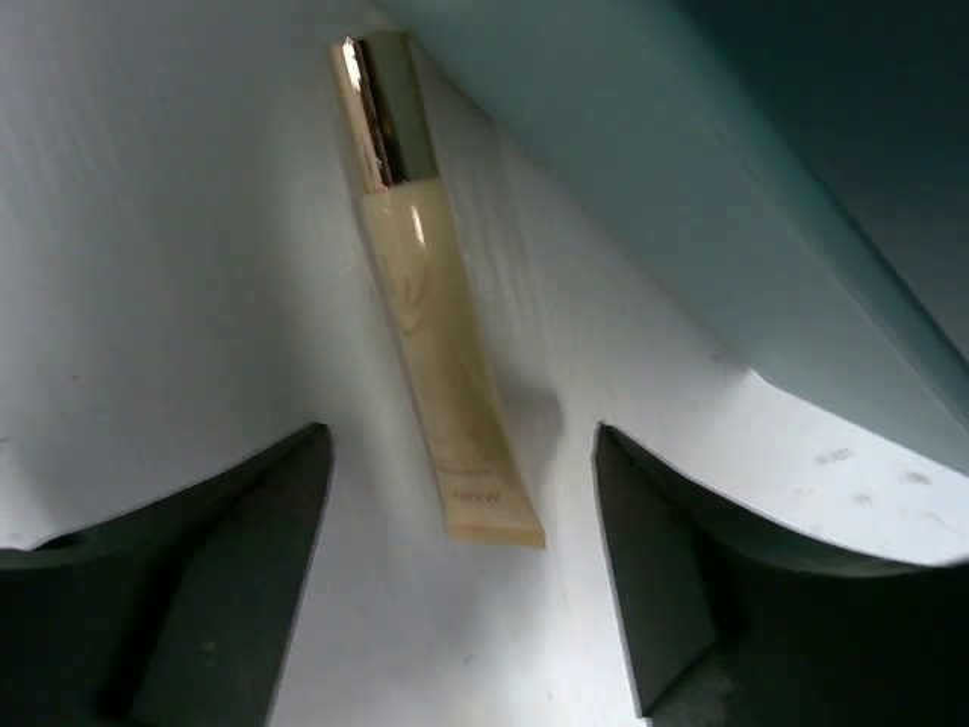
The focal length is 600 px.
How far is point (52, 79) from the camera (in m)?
0.114
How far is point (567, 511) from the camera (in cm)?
17.7
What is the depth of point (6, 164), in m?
0.116
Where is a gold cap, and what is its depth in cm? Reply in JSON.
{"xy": [371, 64], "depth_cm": 12.2}
